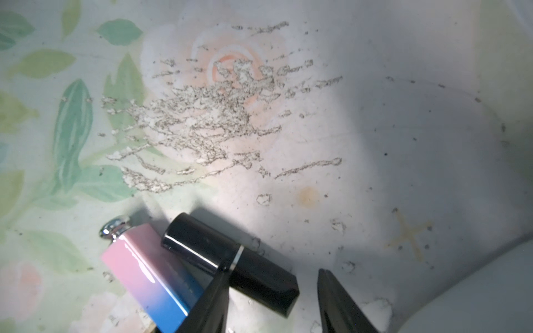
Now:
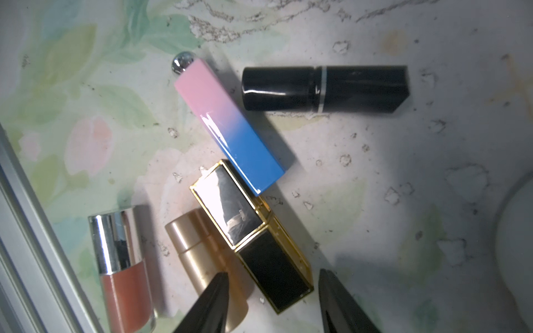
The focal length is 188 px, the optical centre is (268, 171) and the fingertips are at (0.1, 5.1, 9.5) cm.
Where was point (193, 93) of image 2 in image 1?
[118, 267]
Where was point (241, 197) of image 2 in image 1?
out of view
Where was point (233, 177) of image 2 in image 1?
out of view
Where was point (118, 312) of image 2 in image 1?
out of view
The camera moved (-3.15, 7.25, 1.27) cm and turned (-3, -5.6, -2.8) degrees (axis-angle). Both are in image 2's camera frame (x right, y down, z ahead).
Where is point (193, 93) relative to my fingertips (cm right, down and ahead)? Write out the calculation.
Match in image 1: (118, 267)
Lens distortion: small
Without the rotation = (118, 267) rotated by (3, 5.6, 2.8) degrees = (145, 243)
Disparity in y = 243 - 93 = 150 px
Pixels from centre = 243 - 171 = 72 px
Depth = (focal length · move down - pixels from centre · move ahead) / disparity = (188 · 7.25 - 72 · 1.27) / 150 = (1363 - 91.44) / 150 = 1271.56 / 150 = 8.5 cm
Right of the camera ≈ -3.4 cm
Down from the camera ≈ -3.3 cm
From the fingertips = (right, down, depth) - fingertips = (-3.4, -3.3, 8.5) - (0.1, 5.1, 9.5) = (-3.5, -8.4, -1.0) cm
Would the fingertips close on that exact spot? no
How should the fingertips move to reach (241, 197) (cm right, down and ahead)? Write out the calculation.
Match in image 1: out of view, so can't triangulate
Depth ≈ 9.2 cm
Right of the camera = (x - centre x) · depth / focal length = (241 - 268) · 9.2 / 188 = -1.3 cm
Down from the camera = (y - centre y) · depth / focal length = (197 - 171) · 9.2 / 188 = 1.3 cm
From the fingertips = (right, down, depth) - fingertips = (-1.3, 1.3, 9.2) - (0.1, 5.1, 9.5) = (-1.4, -3.8, -0.3) cm
Would the fingertips close on that exact spot? no
